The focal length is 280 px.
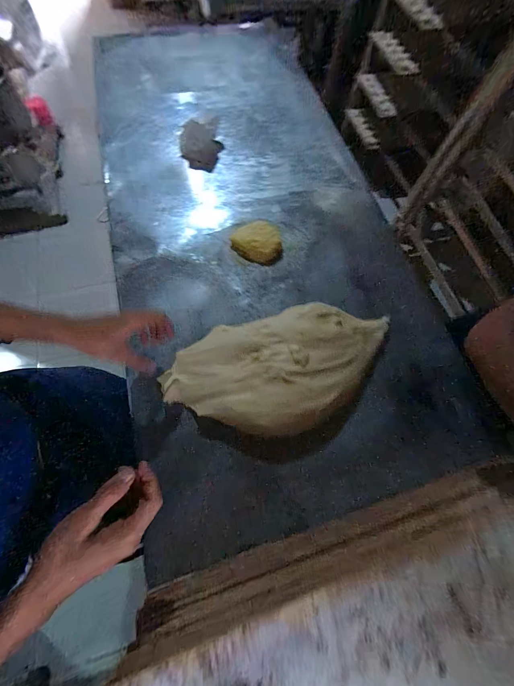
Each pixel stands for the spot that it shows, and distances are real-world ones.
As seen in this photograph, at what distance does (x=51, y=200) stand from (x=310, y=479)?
6.947 feet

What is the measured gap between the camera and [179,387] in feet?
1.60

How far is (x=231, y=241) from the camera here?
24.35 inches

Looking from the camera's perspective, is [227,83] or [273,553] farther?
[227,83]

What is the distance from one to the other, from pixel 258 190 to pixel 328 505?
680mm

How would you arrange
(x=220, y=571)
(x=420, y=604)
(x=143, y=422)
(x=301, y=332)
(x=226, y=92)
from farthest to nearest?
(x=226, y=92) > (x=301, y=332) > (x=143, y=422) > (x=220, y=571) > (x=420, y=604)

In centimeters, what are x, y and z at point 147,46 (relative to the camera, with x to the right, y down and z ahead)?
(-35.1, -94.6, 90.6)

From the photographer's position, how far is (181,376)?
1.610 ft

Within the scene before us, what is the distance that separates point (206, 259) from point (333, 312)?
0.949 ft

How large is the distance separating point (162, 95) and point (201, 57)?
229mm

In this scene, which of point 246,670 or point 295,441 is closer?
point 246,670

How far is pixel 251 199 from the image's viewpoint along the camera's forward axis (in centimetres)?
68.2

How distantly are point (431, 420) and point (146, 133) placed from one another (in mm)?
940

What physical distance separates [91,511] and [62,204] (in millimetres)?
2070

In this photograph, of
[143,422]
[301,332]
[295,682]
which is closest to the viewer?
[295,682]

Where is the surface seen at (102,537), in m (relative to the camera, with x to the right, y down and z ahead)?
(-0.148, 0.186, 0.272)

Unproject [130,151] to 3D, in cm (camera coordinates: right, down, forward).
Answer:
(-32.3, -48.7, 72.3)

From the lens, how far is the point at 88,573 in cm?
26.8

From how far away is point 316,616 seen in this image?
0.879 feet

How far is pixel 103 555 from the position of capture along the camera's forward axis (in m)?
0.27

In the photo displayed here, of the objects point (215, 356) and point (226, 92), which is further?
point (226, 92)

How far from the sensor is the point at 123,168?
70.4cm

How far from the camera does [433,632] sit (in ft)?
0.86
